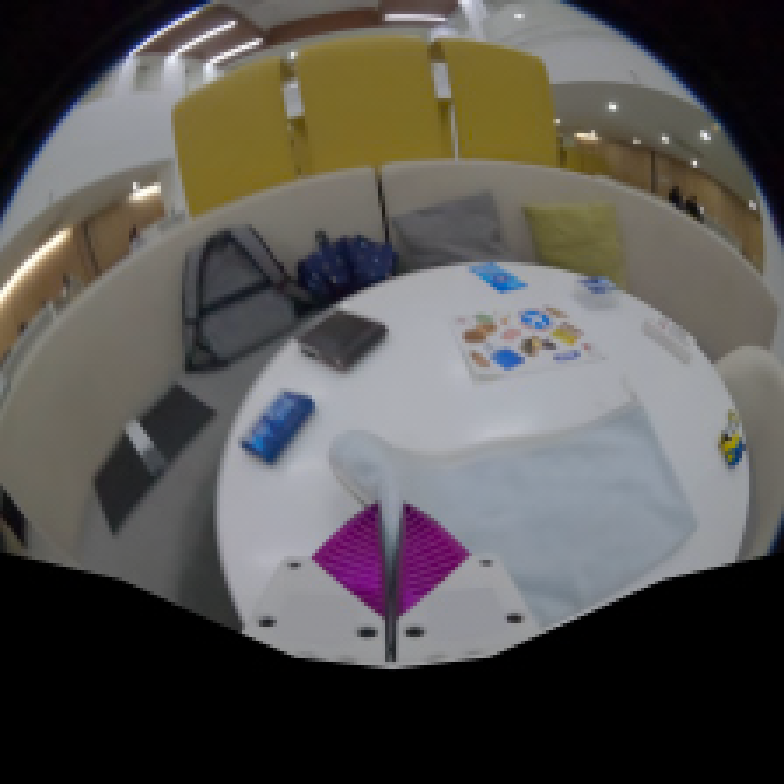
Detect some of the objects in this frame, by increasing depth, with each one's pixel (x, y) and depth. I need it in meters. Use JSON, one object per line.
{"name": "blue packet", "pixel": [267, 439], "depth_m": 0.319}
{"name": "sticker sheet", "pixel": [540, 337], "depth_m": 0.418}
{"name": "black notebook", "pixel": [341, 341], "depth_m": 0.434}
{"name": "white box", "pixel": [596, 292], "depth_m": 0.443}
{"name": "blue packet", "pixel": [505, 281], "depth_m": 0.553}
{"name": "yellow pillow", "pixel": [582, 239], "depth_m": 0.895}
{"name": "gray backpack", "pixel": [236, 299], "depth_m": 0.897}
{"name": "gray pillow", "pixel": [463, 229], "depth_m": 0.990}

